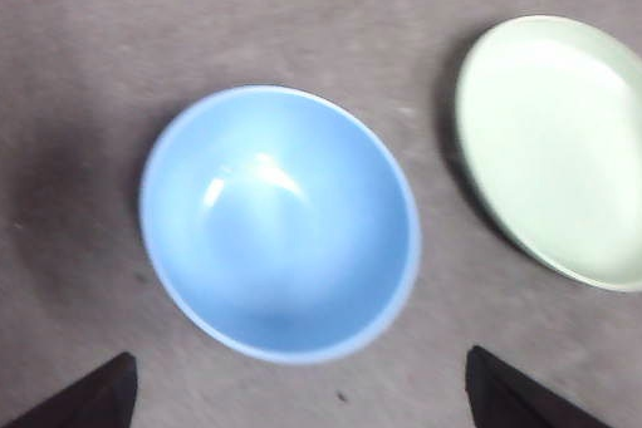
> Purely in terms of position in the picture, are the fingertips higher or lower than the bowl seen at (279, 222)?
lower
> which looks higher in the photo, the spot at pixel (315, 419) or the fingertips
the fingertips
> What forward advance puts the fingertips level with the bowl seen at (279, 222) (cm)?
approximately 20.1 centimeters
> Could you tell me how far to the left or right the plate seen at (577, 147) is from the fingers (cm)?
19.9 centimeters right
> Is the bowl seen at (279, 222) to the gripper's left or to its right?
left
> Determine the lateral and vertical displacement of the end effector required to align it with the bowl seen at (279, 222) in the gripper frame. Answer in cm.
1.5 centimeters left, 4.0 centimeters down
